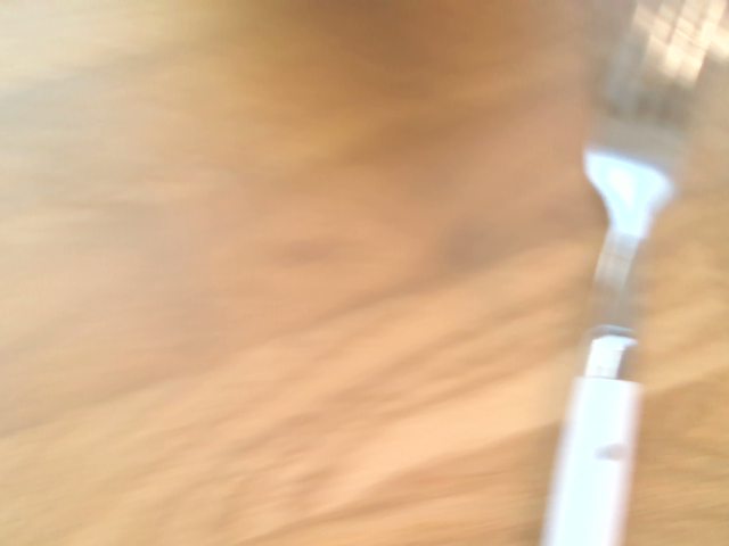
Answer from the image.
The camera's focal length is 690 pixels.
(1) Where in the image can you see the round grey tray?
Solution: Not in the image.
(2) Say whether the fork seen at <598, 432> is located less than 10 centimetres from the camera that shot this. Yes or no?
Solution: No.
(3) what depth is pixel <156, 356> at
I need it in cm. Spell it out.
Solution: Nineteen centimetres.
